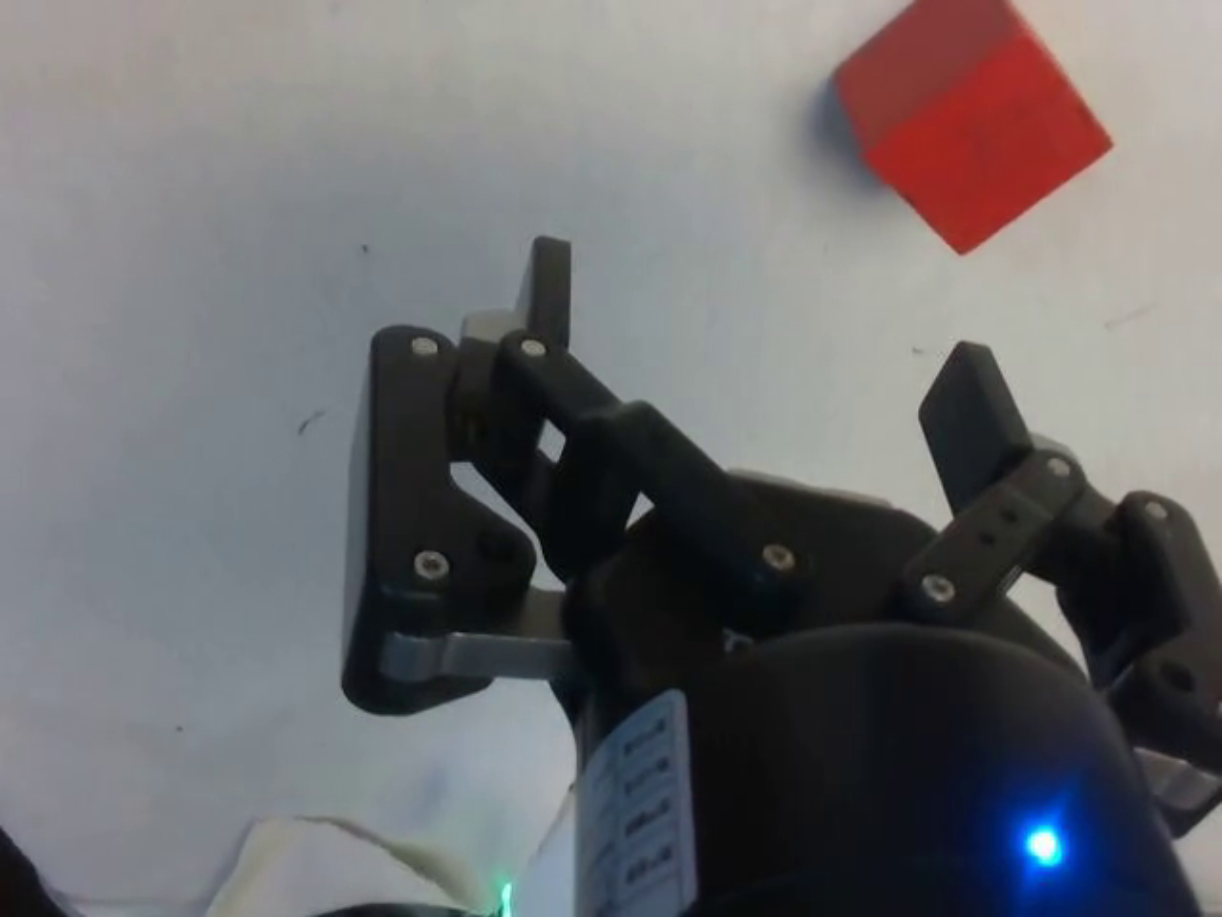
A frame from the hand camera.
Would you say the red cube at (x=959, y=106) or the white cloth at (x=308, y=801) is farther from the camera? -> The white cloth.
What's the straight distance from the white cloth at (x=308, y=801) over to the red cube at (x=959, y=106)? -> 0.484 m.
